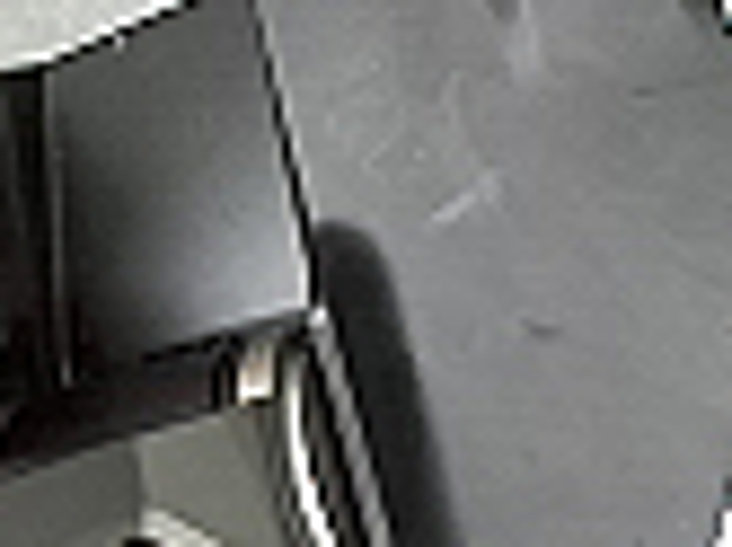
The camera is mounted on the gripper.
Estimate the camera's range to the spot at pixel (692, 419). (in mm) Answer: 372 mm.
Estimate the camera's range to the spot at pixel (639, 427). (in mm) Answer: 377 mm.
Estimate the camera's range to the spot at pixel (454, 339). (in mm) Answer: 401 mm.
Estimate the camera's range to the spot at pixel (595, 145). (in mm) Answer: 396 mm.
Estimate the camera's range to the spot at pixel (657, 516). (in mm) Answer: 372 mm.
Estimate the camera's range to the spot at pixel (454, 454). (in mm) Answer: 393 mm.
